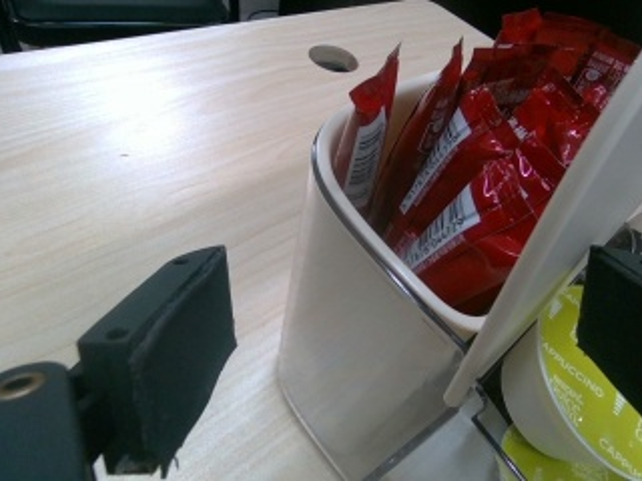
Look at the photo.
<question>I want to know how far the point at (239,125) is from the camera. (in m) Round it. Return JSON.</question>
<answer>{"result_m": 0.33}</answer>
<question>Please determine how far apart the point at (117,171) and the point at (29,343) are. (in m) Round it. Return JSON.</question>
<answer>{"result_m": 0.12}</answer>
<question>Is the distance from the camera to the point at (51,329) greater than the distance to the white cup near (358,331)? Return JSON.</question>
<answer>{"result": true}</answer>
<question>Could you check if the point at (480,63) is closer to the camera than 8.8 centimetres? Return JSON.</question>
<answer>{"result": false}</answer>
